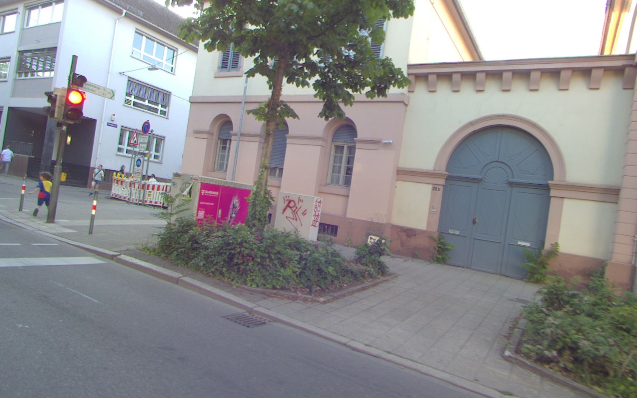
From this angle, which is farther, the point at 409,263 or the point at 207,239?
the point at 409,263

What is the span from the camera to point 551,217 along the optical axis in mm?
10097

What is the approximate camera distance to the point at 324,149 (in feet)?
44.2

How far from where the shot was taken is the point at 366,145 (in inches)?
489

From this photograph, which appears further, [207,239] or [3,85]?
[3,85]

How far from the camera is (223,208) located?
29.8 ft

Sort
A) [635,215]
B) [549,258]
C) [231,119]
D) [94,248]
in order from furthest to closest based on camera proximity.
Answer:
[231,119]
[549,258]
[635,215]
[94,248]

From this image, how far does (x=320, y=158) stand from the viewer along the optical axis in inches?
527

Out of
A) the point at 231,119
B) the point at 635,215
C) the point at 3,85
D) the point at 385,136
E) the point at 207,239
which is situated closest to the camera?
the point at 207,239

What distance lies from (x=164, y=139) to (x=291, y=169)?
18.1 meters

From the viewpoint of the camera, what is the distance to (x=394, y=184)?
12.2m

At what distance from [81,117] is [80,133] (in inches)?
716

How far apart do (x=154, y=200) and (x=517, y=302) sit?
1508 centimetres

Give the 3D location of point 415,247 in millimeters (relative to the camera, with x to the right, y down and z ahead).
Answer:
(2843, 1365, 11786)

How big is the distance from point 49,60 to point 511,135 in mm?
24856

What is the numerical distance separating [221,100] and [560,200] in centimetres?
1194

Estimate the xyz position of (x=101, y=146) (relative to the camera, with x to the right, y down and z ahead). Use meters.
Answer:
(-13.28, -3.11, 24.99)

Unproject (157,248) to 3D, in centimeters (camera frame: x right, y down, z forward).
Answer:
(-323, 96, 815)

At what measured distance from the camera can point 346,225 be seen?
41.1 ft

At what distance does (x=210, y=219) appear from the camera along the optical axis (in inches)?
329

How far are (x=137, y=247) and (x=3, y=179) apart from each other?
1848 cm

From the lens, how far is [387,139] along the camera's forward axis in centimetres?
1215

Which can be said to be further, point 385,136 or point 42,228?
point 385,136
